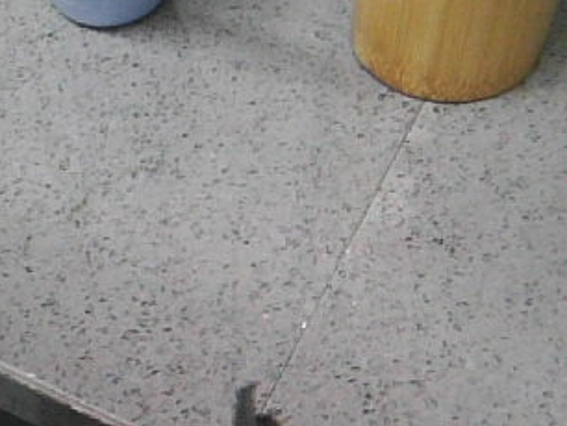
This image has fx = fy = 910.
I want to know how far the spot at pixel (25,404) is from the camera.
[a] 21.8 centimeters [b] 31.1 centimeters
b
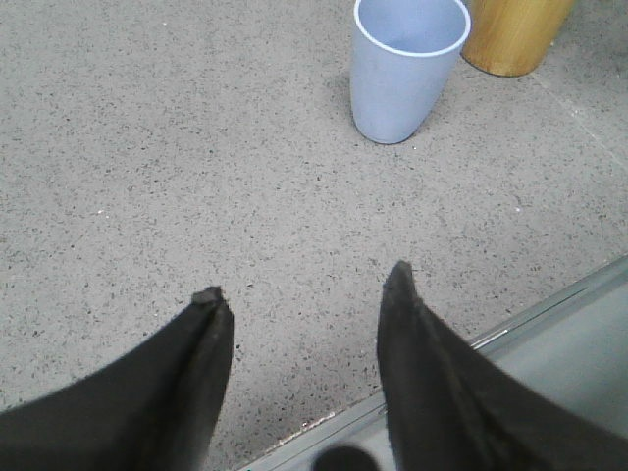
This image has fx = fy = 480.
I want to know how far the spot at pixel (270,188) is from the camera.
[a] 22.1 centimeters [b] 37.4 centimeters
b
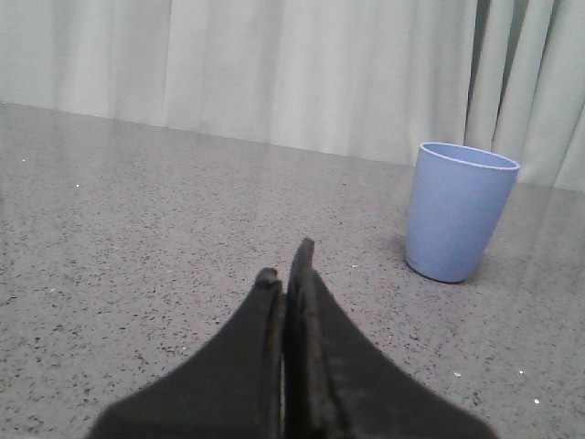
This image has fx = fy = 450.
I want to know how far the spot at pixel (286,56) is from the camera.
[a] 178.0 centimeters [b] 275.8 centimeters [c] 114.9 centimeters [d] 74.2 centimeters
d
